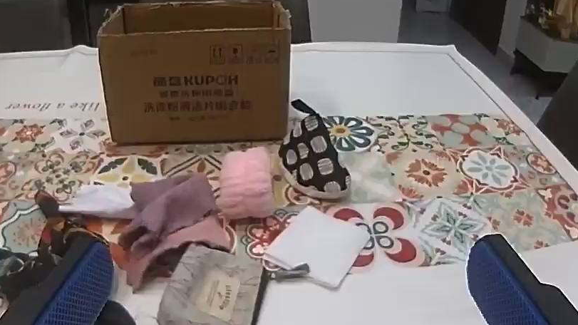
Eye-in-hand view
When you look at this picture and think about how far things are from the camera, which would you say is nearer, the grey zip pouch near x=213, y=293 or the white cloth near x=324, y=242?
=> The grey zip pouch.
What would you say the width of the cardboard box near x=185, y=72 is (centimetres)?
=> Probably around 23.0 cm.
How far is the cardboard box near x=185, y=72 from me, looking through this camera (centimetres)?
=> It's roughly 51.2 cm from the lens.
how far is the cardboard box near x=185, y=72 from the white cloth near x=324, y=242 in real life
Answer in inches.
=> My estimate is 10.0 in.
